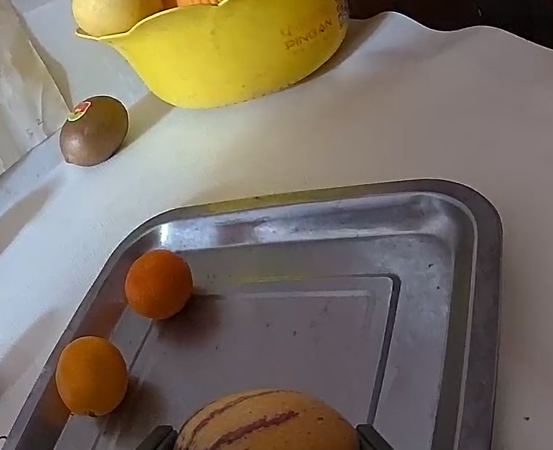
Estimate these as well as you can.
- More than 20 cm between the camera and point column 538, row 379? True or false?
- False.
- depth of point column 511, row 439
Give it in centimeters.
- 14.3 cm or so.
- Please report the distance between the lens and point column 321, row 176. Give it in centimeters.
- That's 28.5 cm.
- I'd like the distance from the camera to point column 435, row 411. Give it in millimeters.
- 159 mm.
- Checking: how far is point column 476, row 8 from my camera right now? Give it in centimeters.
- Around 56.8 cm.
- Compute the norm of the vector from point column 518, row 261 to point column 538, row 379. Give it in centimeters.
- approx 5.8 cm
